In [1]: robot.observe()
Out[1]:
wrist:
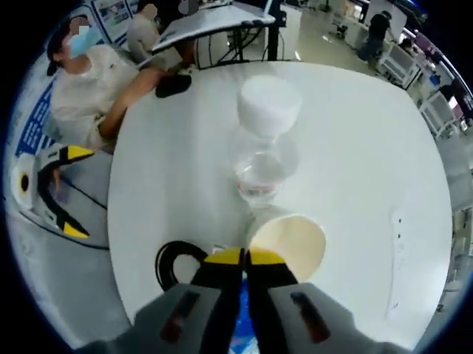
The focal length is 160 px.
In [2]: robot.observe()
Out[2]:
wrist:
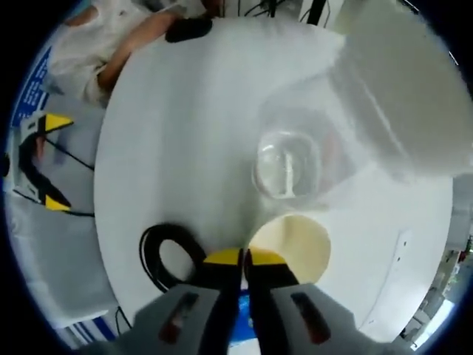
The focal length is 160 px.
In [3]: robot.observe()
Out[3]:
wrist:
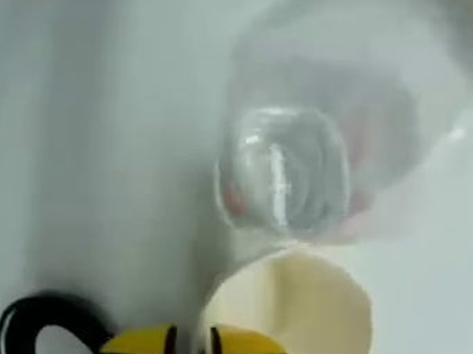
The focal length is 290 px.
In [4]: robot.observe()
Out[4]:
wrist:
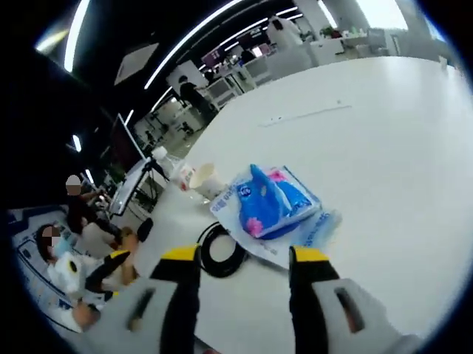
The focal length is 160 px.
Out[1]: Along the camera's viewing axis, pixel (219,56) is 1303 mm out.
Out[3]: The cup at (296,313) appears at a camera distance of 135 mm.
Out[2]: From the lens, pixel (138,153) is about 181 mm away.
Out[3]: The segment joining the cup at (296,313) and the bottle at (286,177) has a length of 81 mm.
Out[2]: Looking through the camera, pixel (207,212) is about 174 mm away.
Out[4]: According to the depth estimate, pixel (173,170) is 318 mm from the camera.
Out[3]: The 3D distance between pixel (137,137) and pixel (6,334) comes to 164 mm.
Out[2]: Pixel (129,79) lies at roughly 191 mm from the camera.
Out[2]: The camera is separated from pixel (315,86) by 177 mm.
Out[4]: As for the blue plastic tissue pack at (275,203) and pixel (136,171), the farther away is pixel (136,171).
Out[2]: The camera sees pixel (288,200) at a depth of 172 mm.
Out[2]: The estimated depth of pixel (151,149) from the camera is 180 mm.
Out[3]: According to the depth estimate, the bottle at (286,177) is 180 mm from the camera.
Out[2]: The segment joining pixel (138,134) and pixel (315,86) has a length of 267 mm.
